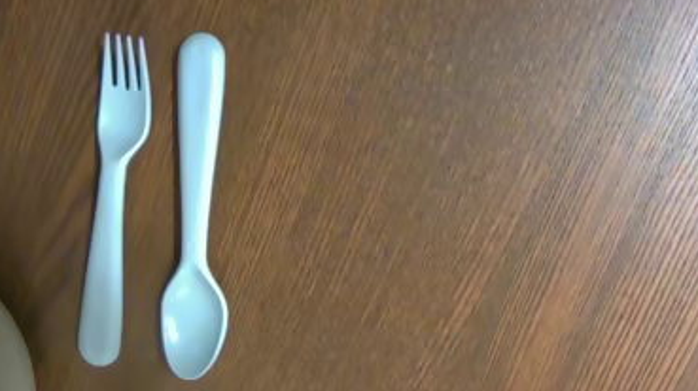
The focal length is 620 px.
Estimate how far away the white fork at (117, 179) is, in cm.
30.0
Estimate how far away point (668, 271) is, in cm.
27.2
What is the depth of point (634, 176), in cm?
26.8
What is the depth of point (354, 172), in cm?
28.3
